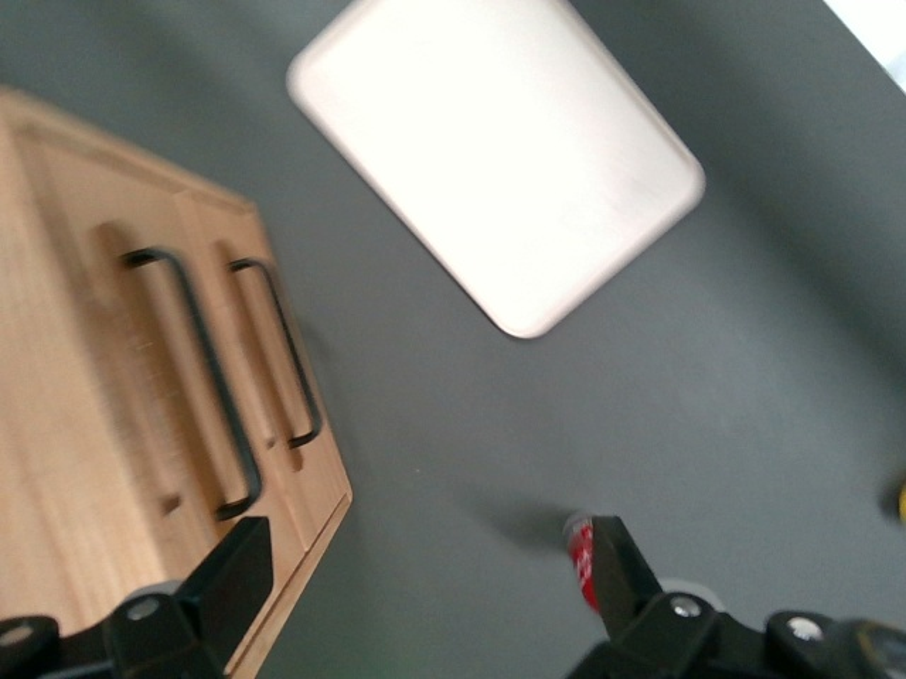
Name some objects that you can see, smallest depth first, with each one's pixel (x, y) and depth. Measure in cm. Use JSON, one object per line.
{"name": "wooden cabinet", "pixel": [160, 389], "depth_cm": 31.1}
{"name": "white rectangular tray", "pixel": [504, 135], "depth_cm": 57.7}

